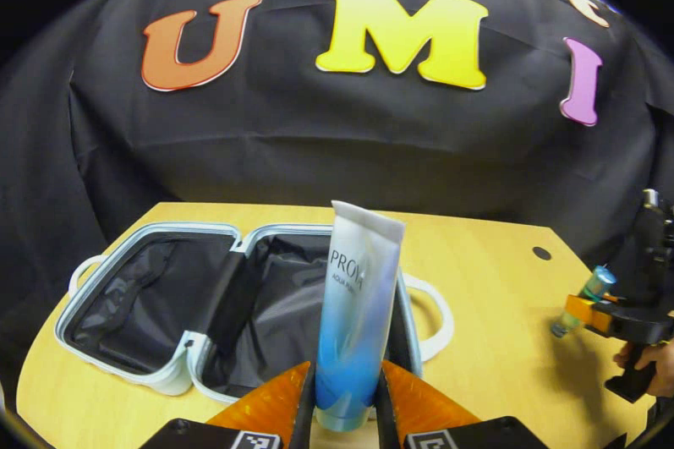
[request] In three-dimensional space, how far apart are the small light-blue suitcase at (174, 373) and the wooden table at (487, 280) in inches?
[reply] 19.3
[request] Find which of the small light-blue suitcase and the wooden table lies farther from the camera.
[reply] wooden table
[request] Can the hand, opened 0.64 inches, get around the white-and-blue tube?
[reply] no
[request] Say the depth of the white-and-blue tube. Report lengths in inches.
[reply] 4.2
